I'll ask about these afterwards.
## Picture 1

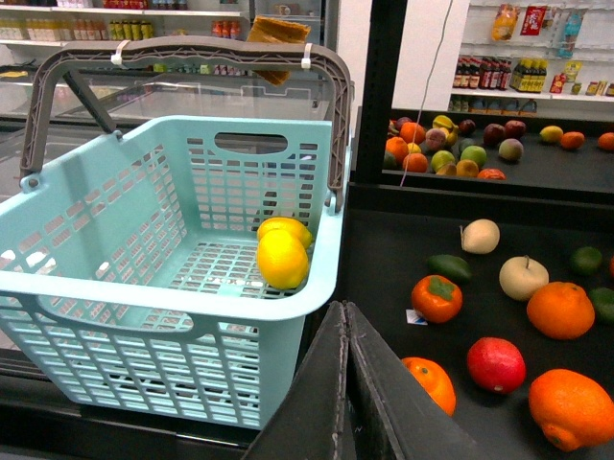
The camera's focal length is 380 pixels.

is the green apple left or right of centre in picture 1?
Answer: right
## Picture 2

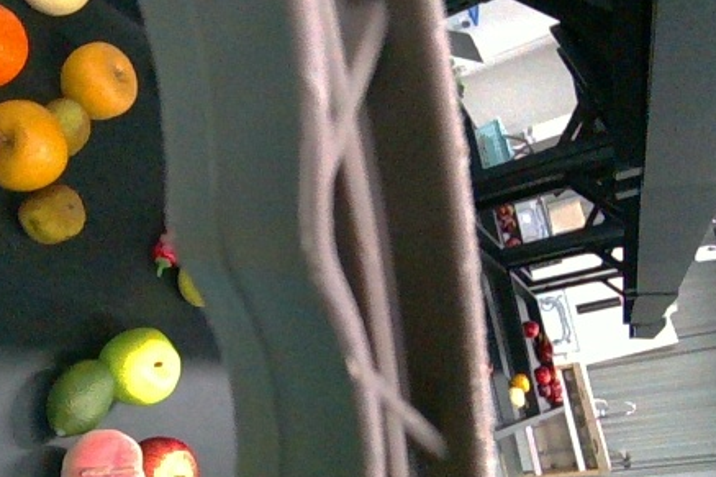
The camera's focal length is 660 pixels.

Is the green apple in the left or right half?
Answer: left
